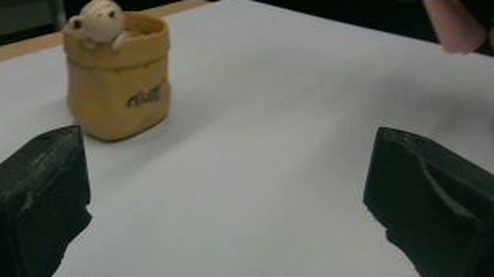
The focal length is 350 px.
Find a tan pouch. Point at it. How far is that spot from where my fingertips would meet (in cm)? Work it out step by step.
Where the fingertips would meet: at (235, 165), depth ~ 11.2 cm
Tan pouch: at (119, 87), depth ~ 24.8 cm
Ahead = object depth - fingertip depth = 24.8 - 11.2 = 13.6 cm
Right of the fingertips ~ -7.0 cm
Down from the fingertips ~ -5.3 cm
Total distance = sqrt(ahead**2 + right**2 + down**2) = sqrt(13.6**2 + (-7.0)**2 + (-5.3)**2) = 16.2 cm
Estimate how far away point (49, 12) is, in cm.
173.2
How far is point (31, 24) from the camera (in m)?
1.686
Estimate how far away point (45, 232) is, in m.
0.077
